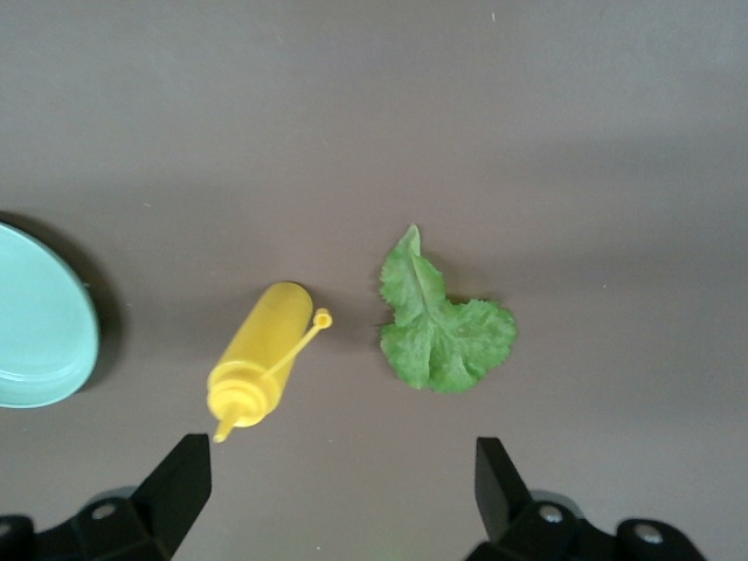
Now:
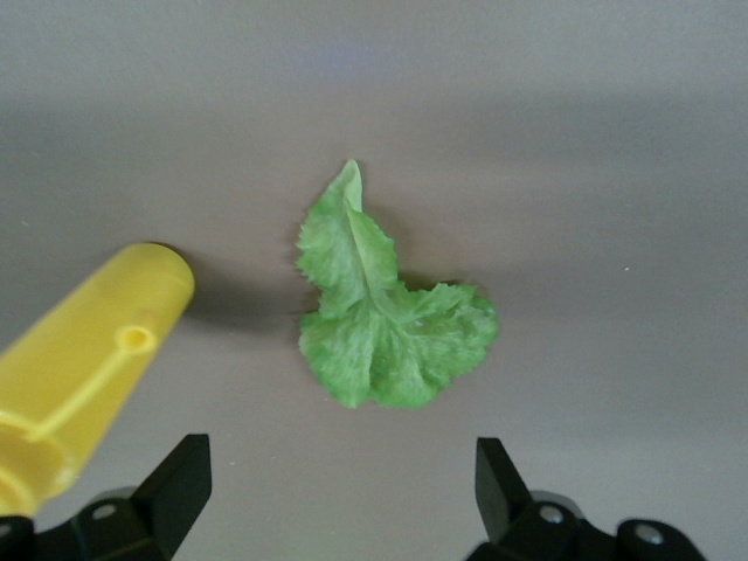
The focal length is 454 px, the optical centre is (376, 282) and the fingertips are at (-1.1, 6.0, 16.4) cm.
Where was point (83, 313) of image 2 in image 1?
[266, 320]
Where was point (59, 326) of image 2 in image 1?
[256, 326]
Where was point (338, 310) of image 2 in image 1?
[406, 321]
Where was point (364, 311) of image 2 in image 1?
[423, 322]
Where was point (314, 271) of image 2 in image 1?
[391, 296]
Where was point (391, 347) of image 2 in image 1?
[442, 347]
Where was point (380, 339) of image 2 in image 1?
[435, 341]
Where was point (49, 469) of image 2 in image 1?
[271, 394]
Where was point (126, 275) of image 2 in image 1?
[280, 299]
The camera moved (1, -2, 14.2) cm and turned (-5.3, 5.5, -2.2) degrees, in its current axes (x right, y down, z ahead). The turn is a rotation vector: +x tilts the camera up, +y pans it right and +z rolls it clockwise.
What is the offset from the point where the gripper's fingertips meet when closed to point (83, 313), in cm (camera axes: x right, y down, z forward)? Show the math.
In image 1: (266, 320)
Lens distortion: small
With the camera's turn undone = (266, 320) rotated by (5.3, -5.5, 2.2) degrees = (218, 273)
Disparity in x = 218 − 83 = 135 px
Pixels from centre = 218 − 376 = -158 px
Depth = (focal length × move right − pixels from centre × move ahead) / disparity = (454 × 1 − (-158) × 14.2) / 135 = (454 − (-2243.6)) / 135 = 2697.6 / 135 = 20.0 cm
Right of the camera ≈ -13.1 cm
Down from the camera ≈ 1.4 cm
From the fingertips = (right, down, depth) − fingertips = (-13.1, 1.4, 20.0) − (-1.1, 6.0, 16.4) = (-12.0, -4.6, 3.6) cm
Between the fingers? no
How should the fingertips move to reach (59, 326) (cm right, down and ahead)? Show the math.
In image 1: (256, 326)
Lens distortion: small
With the camera's turn undone = (256, 326) rotated by (5.3, -5.5, 2.2) degrees = (208, 279)
Disparity in x = 208 − 59 = 149 px
Pixels from centre = 208 − 376 = -168 px
Depth = (focal length × move right − pixels from centre × move ahead) / disparity = (454 × 1 − (-168) × 14.2) / 149 = (454 − (-2385.6)) / 149 = 2839.6 / 149 = 19.1 cm
Right of the camera ≈ -13.5 cm
Down from the camera ≈ 1.9 cm
From the fingertips = (right, down, depth) − fingertips = (-13.5, 1.9, 19.1) − (-1.1, 6.0, 16.4) = (-12.4, -4.1, 2.7) cm
Between the fingers? no
